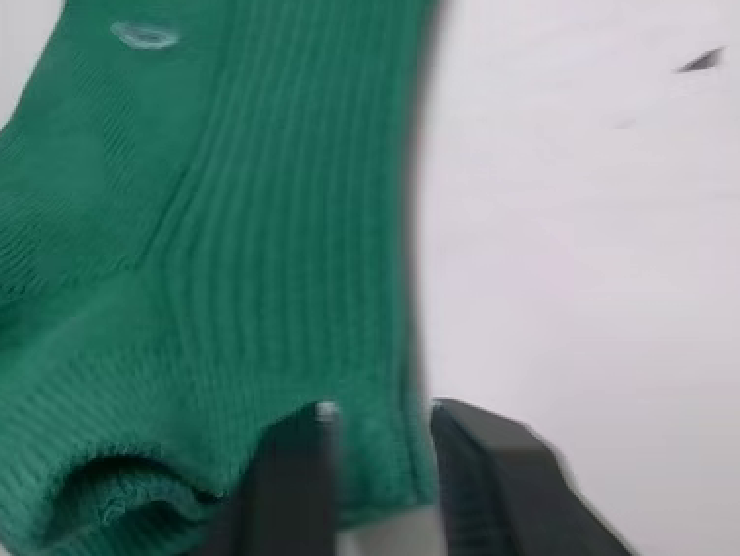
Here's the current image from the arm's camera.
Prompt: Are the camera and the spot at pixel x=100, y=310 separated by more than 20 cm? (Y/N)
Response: N

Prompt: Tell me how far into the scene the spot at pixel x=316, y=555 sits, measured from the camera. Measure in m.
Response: The spot at pixel x=316, y=555 sits about 0.065 m away.

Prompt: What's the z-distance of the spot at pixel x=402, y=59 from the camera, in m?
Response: That's 0.146 m.

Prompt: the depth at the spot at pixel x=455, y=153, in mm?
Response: 144 mm.

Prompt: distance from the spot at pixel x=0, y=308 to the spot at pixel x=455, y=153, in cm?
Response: That's roughly 8.4 cm.

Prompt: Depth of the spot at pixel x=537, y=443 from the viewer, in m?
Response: Roughly 0.081 m.

